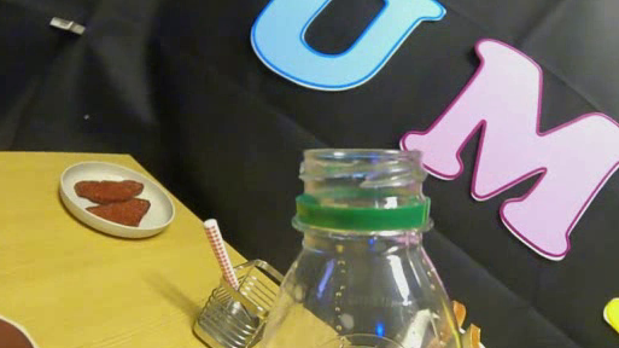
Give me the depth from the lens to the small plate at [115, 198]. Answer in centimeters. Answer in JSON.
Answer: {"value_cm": 62.3}
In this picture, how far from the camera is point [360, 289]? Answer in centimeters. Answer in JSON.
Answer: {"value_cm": 8.1}
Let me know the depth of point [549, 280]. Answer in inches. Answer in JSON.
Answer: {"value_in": 21.6}
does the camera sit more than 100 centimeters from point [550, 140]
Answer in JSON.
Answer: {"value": false}
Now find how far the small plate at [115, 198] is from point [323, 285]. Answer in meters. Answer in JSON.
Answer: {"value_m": 0.635}
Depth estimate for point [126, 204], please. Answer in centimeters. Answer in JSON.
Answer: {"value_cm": 62.6}
